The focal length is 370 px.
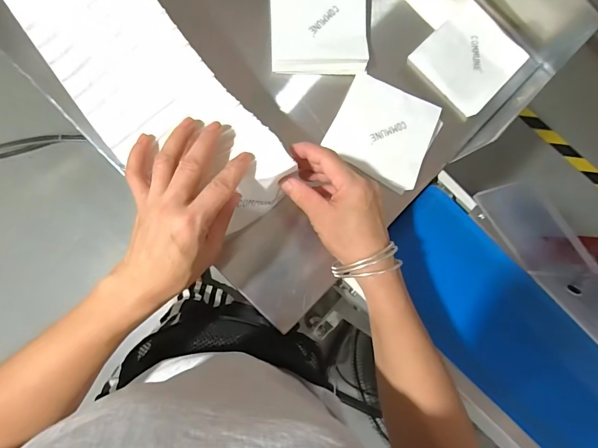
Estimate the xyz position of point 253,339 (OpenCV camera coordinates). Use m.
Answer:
(-0.056, 0.142, 0.457)

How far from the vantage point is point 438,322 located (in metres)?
0.480

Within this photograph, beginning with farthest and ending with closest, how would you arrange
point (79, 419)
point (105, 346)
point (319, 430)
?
1. point (105, 346)
2. point (319, 430)
3. point (79, 419)

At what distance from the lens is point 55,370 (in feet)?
0.936

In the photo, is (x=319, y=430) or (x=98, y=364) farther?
(x=98, y=364)

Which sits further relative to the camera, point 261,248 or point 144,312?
point 261,248

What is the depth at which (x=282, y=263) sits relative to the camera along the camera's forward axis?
45.2cm

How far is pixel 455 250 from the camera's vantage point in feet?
1.573

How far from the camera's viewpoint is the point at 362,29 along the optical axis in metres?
0.467

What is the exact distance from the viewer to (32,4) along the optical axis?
0.332 meters

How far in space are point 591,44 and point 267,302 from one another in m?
2.062

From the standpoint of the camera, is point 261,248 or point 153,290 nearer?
point 153,290

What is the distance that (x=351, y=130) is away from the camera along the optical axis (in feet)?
1.509

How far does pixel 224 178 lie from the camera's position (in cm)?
30.8

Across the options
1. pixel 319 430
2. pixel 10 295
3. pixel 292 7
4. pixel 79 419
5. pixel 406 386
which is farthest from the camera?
pixel 10 295

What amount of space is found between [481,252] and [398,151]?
17.3 centimetres

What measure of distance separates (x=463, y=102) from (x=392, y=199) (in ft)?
0.534

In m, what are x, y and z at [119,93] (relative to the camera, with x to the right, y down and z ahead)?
(-0.160, -0.116, 0.334)

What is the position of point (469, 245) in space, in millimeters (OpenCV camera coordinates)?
(221, 28, 479)

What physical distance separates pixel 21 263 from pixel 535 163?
1962 millimetres

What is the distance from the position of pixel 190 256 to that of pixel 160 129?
122 millimetres

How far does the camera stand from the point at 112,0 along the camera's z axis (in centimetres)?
34.0

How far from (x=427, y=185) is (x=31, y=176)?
54.05 inches
